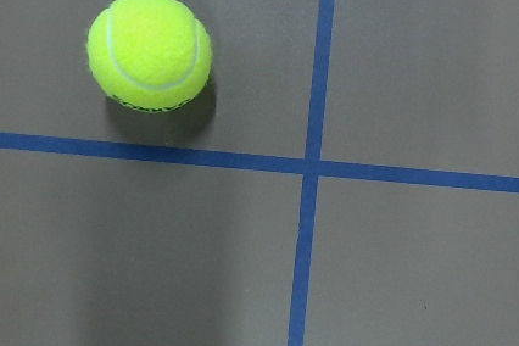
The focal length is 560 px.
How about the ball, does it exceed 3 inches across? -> no
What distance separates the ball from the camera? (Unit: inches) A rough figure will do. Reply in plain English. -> In this image, the depth of the ball is roughly 12 inches.
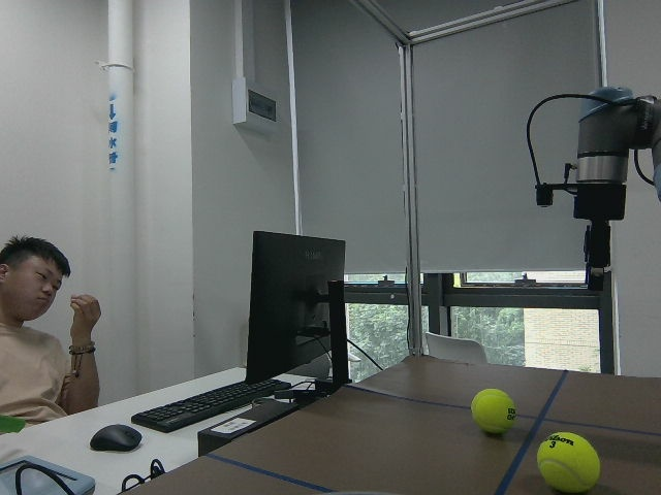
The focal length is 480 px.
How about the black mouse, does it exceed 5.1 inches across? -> no
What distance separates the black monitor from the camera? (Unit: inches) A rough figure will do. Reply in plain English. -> In this image, the depth of the black monitor is roughly 45 inches.
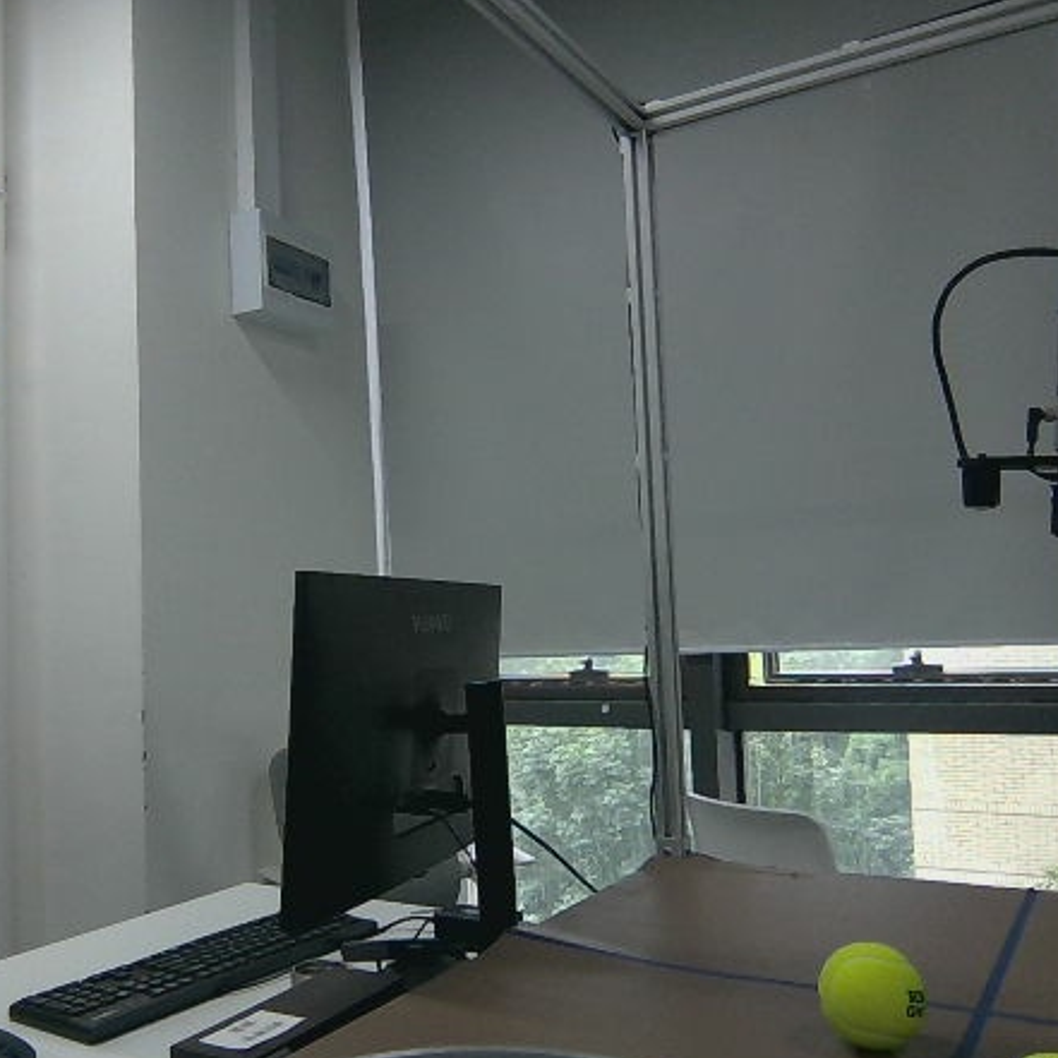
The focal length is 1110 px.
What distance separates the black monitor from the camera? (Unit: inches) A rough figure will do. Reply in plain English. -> In this image, the depth of the black monitor is roughly 45 inches.
